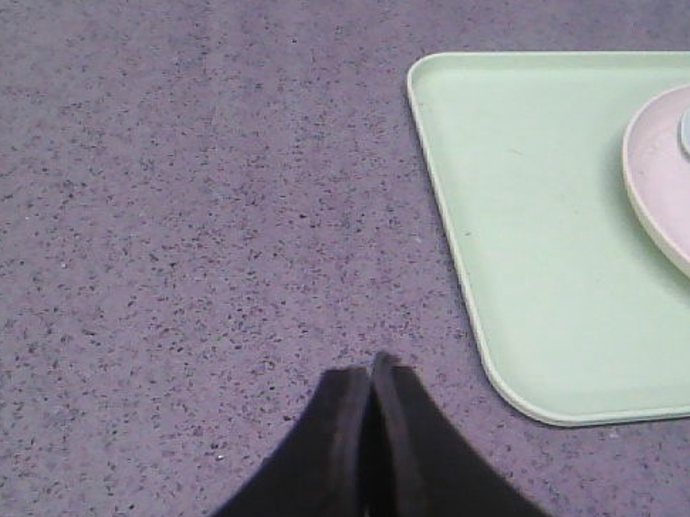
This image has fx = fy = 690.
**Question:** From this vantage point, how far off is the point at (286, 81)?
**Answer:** Roughly 450 mm from the viewpoint.

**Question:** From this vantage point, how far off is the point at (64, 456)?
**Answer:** Roughly 285 mm from the viewpoint.

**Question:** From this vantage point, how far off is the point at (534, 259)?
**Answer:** Roughly 367 mm from the viewpoint.

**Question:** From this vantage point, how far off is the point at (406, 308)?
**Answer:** Roughly 342 mm from the viewpoint.

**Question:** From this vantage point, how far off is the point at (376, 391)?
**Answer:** Roughly 112 mm from the viewpoint.

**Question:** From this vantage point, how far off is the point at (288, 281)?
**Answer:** Roughly 348 mm from the viewpoint.

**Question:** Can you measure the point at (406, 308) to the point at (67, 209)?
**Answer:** The distance is about 183 mm.

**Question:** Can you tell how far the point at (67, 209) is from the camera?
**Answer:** The depth is 367 mm.

